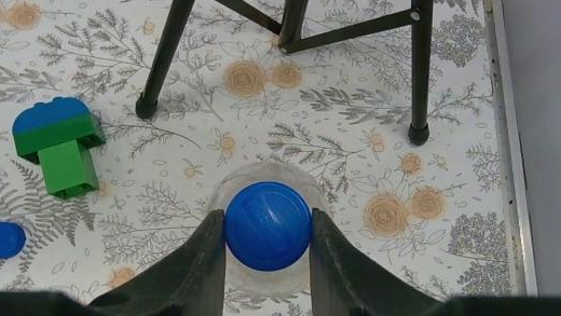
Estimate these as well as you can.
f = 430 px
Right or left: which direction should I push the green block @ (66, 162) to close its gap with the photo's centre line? right
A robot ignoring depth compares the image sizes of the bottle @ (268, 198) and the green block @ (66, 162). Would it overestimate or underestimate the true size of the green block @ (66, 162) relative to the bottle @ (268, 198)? underestimate
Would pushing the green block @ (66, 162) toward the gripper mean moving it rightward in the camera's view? yes
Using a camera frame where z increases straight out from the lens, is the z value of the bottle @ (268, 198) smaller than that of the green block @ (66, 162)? yes
